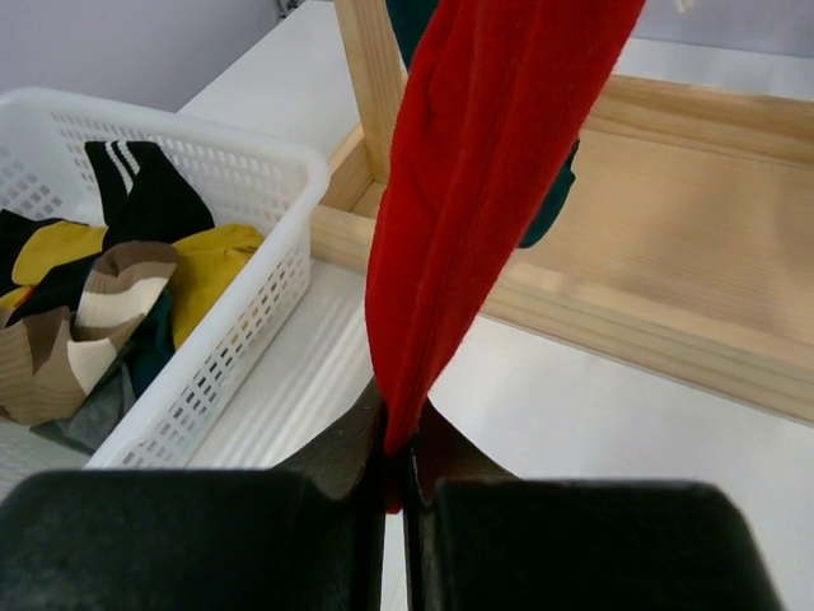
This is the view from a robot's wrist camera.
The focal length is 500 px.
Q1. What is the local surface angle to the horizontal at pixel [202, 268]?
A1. 2 deg.

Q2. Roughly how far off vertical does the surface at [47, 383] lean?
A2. 45 deg.

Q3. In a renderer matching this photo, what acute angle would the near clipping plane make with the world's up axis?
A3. 54 deg.

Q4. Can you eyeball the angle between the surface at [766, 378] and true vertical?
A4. 1 deg.

